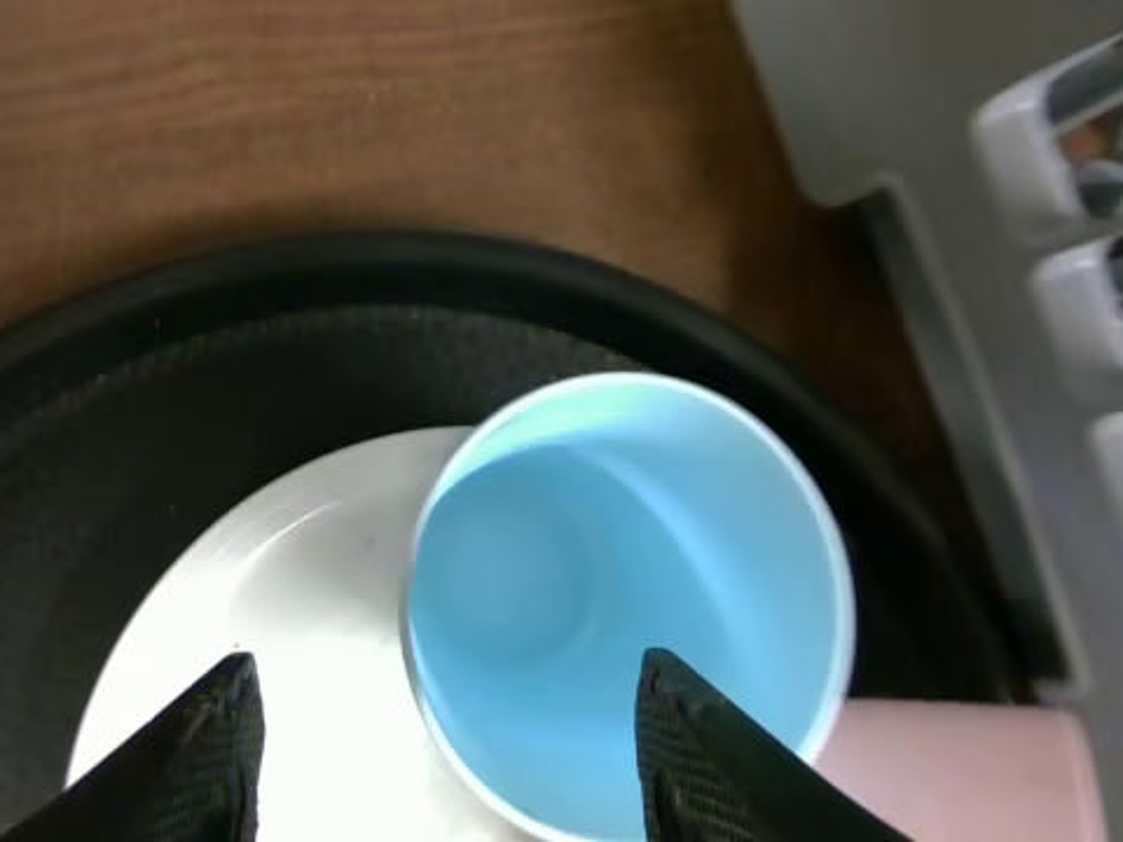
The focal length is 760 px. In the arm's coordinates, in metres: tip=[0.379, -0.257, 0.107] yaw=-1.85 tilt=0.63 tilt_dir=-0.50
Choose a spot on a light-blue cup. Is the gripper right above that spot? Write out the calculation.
Light-blue cup: at (628, 529)
Going straight down, the gripper lands at: (385, 614)
Gap right in the picture ≈ 0.060 m
Gap up in the picture ≈ 0.023 m
Picture right, in the arm's axes = (cos(yaw), sin(yaw)) = (cos(-1.85), sin(-1.85)) = (-0.276, -0.961)
Picture up, in the arm's axes = (-sin(yaw), cos(yaw)) = (0.961, -0.276)
Move = gap right · picture right + gap up · picture up = 0.060 · (-0.276, -0.961) + 0.023 · (0.961, -0.276) = (0.006, -0.064) m
New position = tip + move = (0.379, -0.257) + (0.006, -0.064) = (0.385, -0.321) m
Length of the move = √(0.006² + (-0.064)²) = 0.064 m
Lined up (within 0.02 m)? 0.064 ≥ 0.02, so no
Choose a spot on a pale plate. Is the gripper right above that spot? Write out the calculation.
Pale plate: at (279, 588)
Going straight down, the gripper lands at: (385, 614)
Gap right in the picture ≈ -0.028 m
Gap up in the picture ≈ 0.007 m
Picture right, in the arm's axes = (cos(yaw), sin(yaw)) = (cos(-1.85), sin(-1.85)) = (-0.276, -0.961)
Picture up, in the arm's axes = (-sin(yaw), cos(yaw)) = (0.961, -0.276)
Move = gap right · picture right + gap up · picture up = -0.028 · (-0.276, -0.961) + 0.007 · (0.961, -0.276) = (0.014, 0.025) m
New position = tip + move = (0.379, -0.257) + (0.014, 0.025) = (0.393, -0.232) m
Length of the move = √(0.014² + 0.025²) = 0.029 m
Lined up (within 0.02 m)? 0.029 ≥ 0.02, so no
